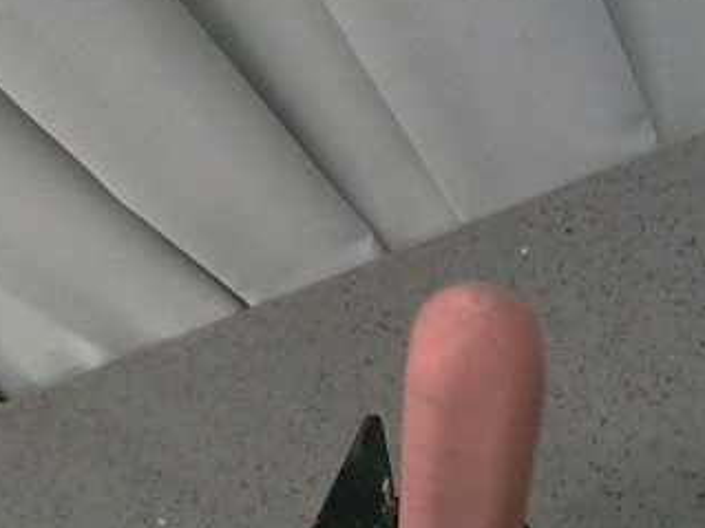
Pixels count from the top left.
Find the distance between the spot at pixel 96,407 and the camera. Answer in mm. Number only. 490
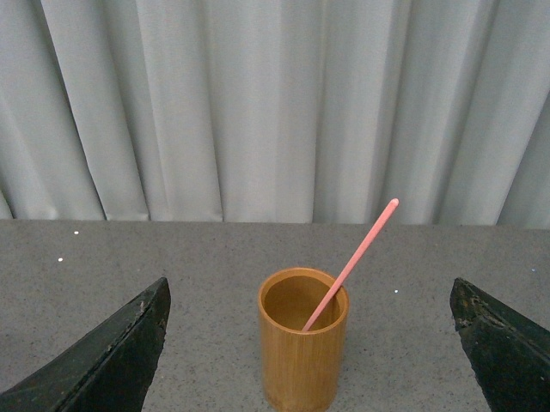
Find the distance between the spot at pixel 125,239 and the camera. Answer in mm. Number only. 598
